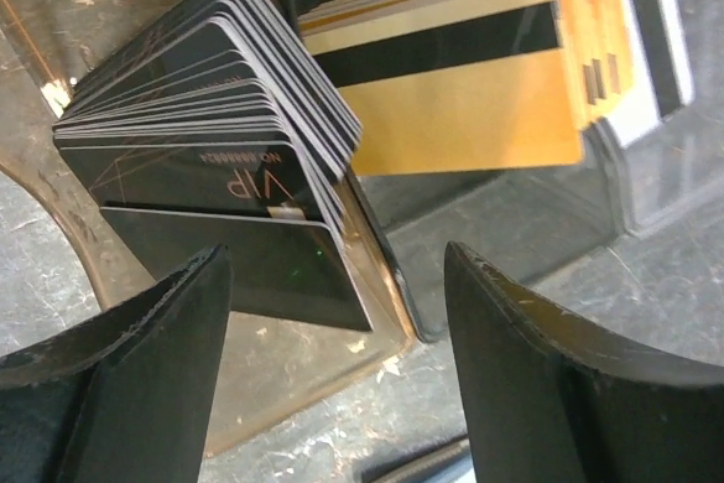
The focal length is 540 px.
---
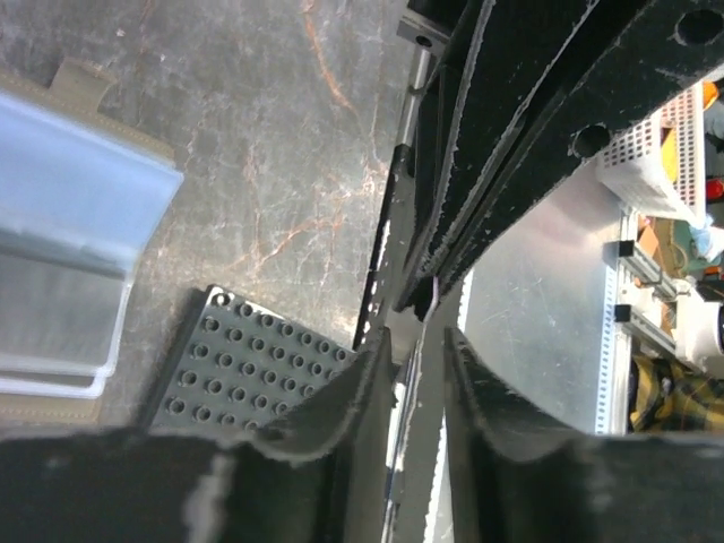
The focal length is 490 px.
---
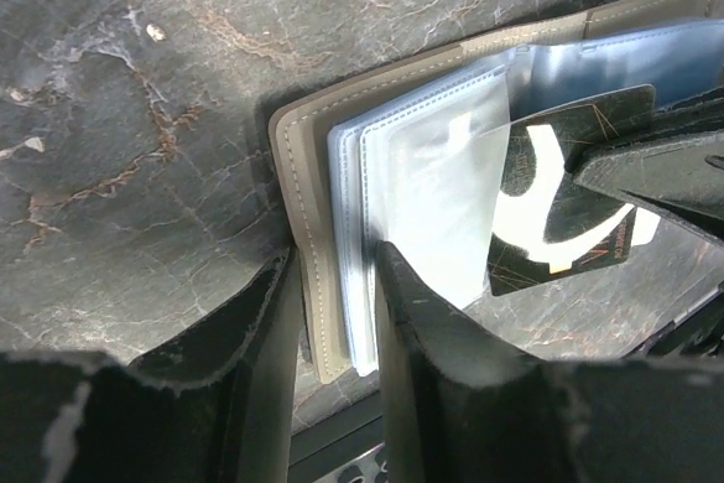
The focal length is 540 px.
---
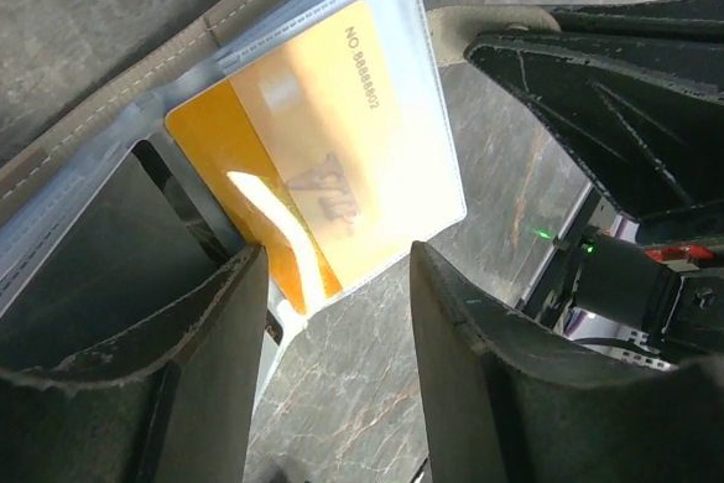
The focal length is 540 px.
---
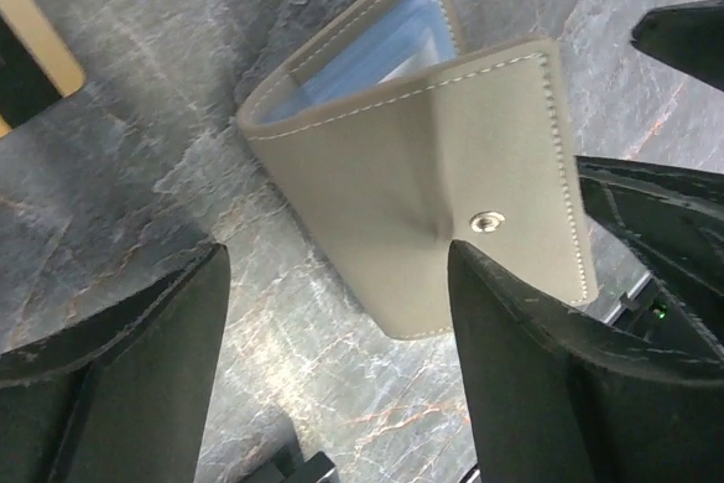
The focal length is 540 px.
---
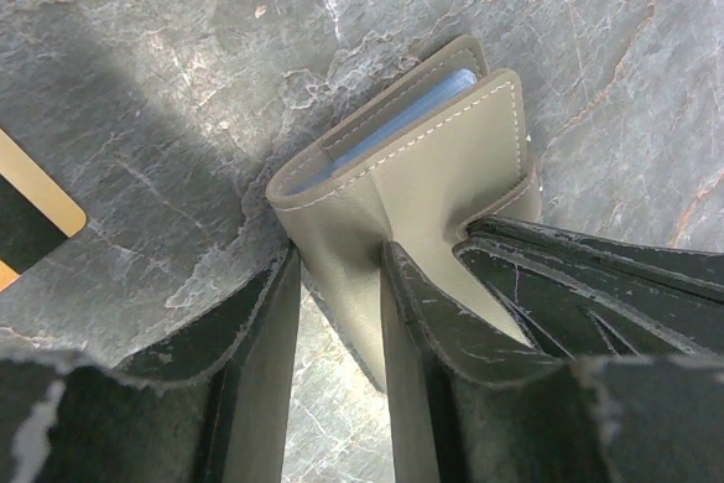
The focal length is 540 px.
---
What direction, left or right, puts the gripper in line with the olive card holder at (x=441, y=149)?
Right.

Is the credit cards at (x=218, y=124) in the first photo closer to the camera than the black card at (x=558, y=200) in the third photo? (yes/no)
Yes.

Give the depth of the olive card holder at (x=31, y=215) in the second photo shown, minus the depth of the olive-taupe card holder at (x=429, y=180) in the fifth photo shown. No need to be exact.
4 in.

